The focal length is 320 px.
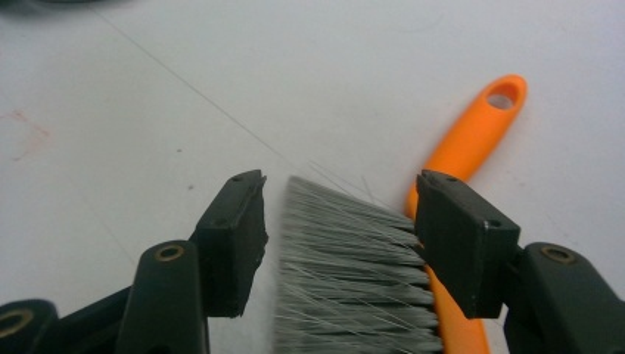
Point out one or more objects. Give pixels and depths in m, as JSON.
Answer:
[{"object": "brush", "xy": [354, 282], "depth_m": 0.146}]

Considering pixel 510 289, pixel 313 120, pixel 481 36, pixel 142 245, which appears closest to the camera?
pixel 510 289

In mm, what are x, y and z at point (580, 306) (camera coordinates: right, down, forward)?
(43, 21, 51)

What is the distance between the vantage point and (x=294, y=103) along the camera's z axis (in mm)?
205

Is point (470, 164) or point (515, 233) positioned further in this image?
point (470, 164)

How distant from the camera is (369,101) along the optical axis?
20.3cm

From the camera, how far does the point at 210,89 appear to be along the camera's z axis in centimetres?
21.6

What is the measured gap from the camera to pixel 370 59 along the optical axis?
0.223 metres

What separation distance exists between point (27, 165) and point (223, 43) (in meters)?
0.149

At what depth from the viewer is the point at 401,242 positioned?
0.152 metres

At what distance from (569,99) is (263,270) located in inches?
8.16

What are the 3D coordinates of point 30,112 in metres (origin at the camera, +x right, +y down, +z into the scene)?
(-0.190, -0.043, 0.214)

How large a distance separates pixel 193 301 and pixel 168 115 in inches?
7.04

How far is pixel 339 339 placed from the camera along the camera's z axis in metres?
0.133

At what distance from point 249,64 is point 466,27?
16.2 cm

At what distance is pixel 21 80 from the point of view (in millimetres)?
231

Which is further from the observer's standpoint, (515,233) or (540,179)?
(540,179)

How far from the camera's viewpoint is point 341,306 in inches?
5.55
